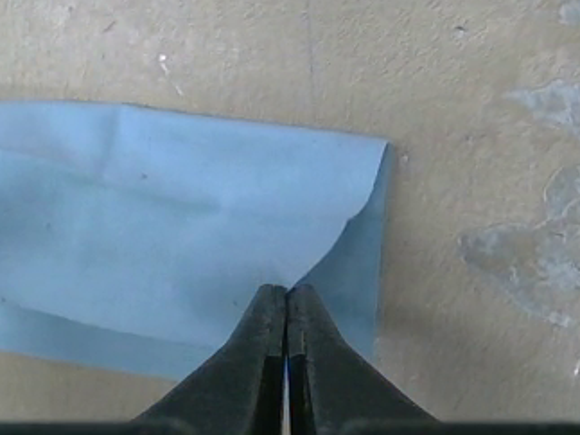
(1) checking depth order, pixel column 112, row 365 or pixel column 385, row 69 nearer the camera?
Solution: Pixel column 385, row 69.
(2) How far off is pixel column 487, row 274 from whoever took this picture?
Solution: 17 centimeters.
(3) What depth does the camera see pixel column 221, row 257 at?
Solution: 17 centimeters.
(4) What's the camera depth reading for pixel column 500, row 256?
Solution: 17 centimeters.
(5) What's the range from the camera to pixel column 358, row 153?
Solution: 17 centimeters.
(6) Please report the distance between the lens and pixel column 178, row 288.
Solution: 17 centimeters.
(7) Length of the straight line joining pixel column 385, row 69 and pixel column 221, row 257?
Solution: 6 centimeters.
